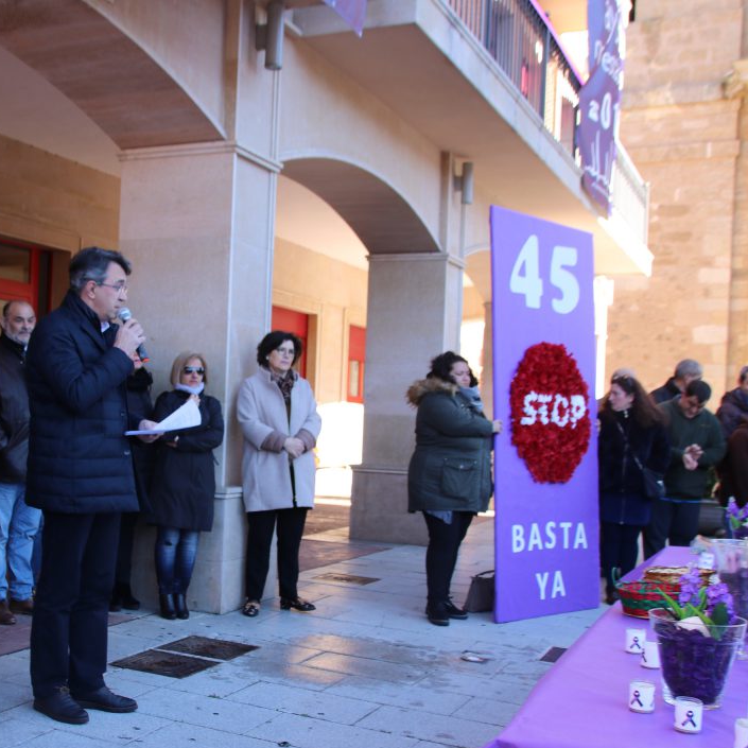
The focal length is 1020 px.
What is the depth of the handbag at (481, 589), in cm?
686.7
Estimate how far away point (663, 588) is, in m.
3.281
